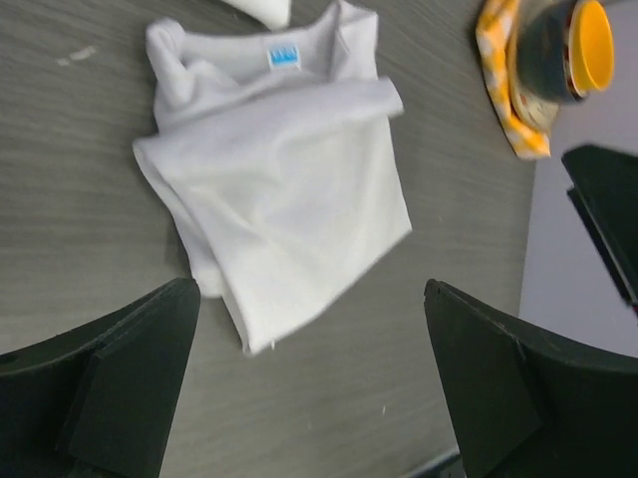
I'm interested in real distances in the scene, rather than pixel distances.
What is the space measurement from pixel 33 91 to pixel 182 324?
168mm

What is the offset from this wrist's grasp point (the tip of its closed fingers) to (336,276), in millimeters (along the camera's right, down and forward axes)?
(16, 10, 164)

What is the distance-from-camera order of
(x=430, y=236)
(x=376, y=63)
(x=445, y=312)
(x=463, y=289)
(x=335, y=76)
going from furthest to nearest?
(x=463, y=289) > (x=430, y=236) > (x=376, y=63) > (x=335, y=76) > (x=445, y=312)

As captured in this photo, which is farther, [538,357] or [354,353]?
[354,353]

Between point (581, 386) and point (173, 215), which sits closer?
point (581, 386)

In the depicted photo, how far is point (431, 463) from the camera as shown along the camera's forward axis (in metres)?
0.510

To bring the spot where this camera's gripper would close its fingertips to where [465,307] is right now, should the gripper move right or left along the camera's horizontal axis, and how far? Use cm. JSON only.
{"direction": "right", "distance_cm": 4.5}

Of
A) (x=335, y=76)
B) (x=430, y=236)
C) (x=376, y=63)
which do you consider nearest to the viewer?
(x=335, y=76)

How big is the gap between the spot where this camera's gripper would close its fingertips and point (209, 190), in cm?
12.5

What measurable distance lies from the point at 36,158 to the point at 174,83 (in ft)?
0.279

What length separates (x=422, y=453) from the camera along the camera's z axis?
19.45 inches

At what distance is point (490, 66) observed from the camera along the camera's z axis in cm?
48.9

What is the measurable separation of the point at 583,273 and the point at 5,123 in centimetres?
73.6

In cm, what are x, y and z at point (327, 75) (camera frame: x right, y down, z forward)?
(0.6, -13.4, 31.4)

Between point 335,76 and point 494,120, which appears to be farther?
point 494,120

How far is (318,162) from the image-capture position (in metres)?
0.278

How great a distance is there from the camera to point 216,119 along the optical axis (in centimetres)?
23.0

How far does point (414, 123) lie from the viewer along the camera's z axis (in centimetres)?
42.5

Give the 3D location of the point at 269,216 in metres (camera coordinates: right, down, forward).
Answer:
(-0.034, -0.017, 0.264)

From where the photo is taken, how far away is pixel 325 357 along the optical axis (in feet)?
1.197

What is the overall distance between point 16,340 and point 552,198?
2.414 feet

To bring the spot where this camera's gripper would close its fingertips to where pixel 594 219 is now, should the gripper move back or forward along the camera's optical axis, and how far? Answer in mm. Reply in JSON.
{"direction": "forward", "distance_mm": 27}

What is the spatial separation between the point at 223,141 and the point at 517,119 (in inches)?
18.58

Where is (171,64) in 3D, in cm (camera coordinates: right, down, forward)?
(-8.4, -10.0, 22.0)

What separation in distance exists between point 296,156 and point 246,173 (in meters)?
0.040

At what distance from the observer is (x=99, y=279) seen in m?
0.234

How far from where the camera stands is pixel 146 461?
0.340 feet
